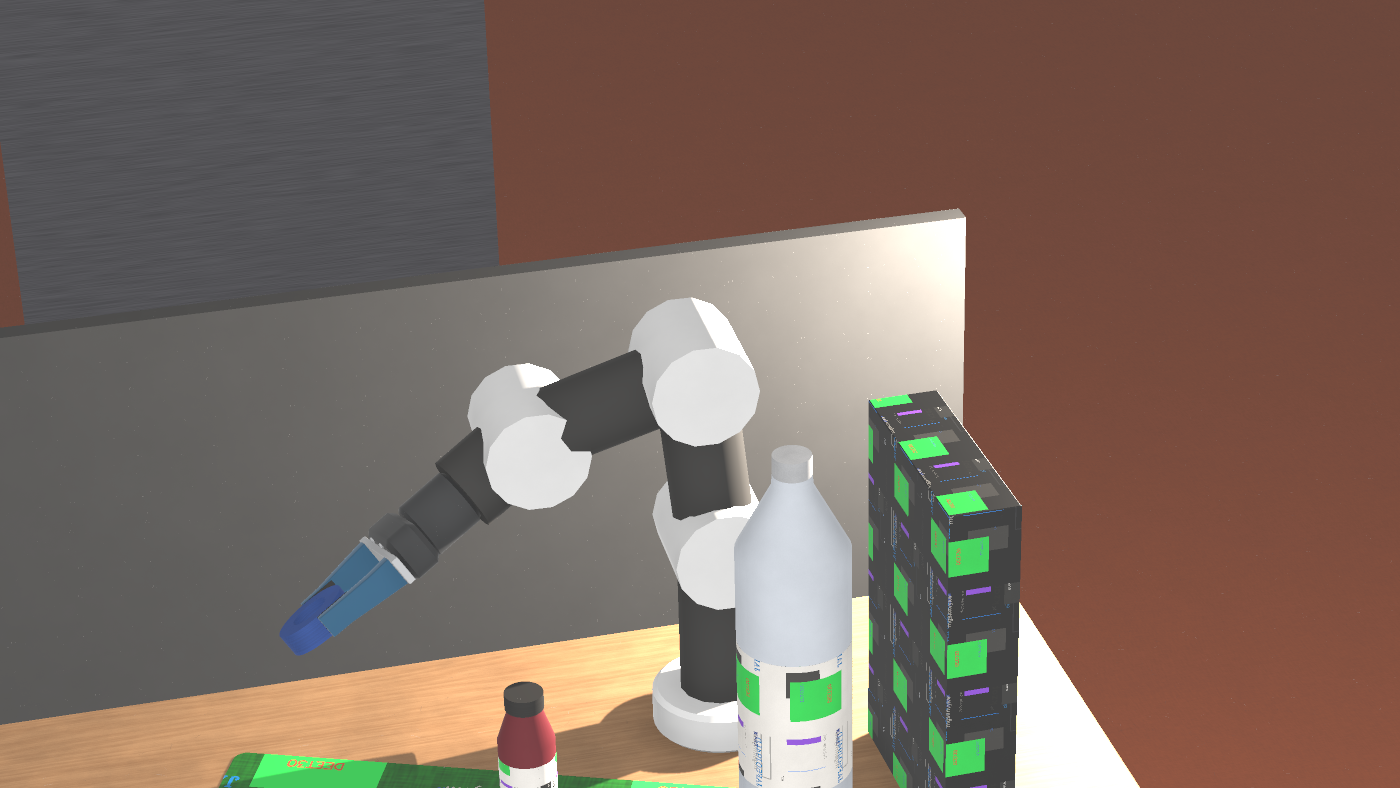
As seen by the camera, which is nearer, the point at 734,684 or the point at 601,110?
the point at 734,684

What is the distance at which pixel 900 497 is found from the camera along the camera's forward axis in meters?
2.408

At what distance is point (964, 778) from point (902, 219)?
0.603 m

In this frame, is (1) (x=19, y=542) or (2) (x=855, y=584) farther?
(2) (x=855, y=584)

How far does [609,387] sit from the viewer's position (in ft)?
8.098

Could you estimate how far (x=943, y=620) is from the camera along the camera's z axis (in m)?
2.343

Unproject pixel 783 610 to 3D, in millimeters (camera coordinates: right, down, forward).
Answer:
(62, 160, 2374)

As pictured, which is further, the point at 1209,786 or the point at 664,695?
the point at 1209,786

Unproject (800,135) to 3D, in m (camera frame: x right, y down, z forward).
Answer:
(0.182, -0.467, 5.814)

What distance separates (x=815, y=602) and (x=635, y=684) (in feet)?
1.108

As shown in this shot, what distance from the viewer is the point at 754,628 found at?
7.856ft

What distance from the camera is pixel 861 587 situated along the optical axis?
9.717 feet

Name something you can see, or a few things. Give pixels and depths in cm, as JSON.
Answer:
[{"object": "bottle", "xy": [526, 740], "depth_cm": 241.1}]

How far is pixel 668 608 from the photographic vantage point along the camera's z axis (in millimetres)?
2922

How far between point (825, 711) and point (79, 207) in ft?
8.500

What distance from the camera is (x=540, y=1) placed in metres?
6.456

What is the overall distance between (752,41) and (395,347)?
357.2 cm

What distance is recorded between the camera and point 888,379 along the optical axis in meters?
2.869
